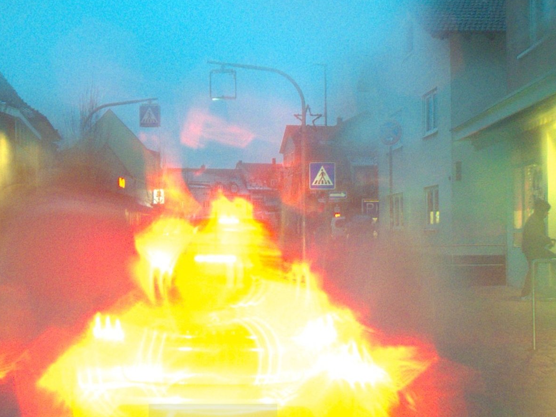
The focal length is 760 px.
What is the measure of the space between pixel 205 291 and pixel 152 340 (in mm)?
428

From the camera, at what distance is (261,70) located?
22.3m

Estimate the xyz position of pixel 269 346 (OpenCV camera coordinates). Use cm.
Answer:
(-5, 73, 421)

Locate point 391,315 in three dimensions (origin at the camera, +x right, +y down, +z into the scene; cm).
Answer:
(182, 164, 1231)

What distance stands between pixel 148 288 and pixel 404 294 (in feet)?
38.1

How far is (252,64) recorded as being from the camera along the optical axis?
22162 mm

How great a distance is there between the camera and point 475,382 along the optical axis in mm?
7289

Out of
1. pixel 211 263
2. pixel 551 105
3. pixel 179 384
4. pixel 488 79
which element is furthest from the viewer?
pixel 488 79

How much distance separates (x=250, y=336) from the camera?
13.9ft

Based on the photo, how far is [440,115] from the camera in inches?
889

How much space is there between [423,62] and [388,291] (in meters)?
9.89

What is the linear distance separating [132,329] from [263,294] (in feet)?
2.53

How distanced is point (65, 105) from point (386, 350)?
21.7 m

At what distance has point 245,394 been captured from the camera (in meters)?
4.27

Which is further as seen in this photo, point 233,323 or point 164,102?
point 164,102

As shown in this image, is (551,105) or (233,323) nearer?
(233,323)

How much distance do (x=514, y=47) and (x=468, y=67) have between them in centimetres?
458

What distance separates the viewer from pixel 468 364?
8101 mm

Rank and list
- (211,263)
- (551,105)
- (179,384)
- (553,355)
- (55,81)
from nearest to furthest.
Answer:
(179,384) < (211,263) < (553,355) < (551,105) < (55,81)

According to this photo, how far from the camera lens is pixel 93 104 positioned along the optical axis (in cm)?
3287

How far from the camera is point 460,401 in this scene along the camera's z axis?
662 cm

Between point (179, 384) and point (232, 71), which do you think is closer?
point (179, 384)

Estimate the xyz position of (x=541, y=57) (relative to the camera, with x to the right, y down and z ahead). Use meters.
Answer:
(5.23, -2.85, 15.53)
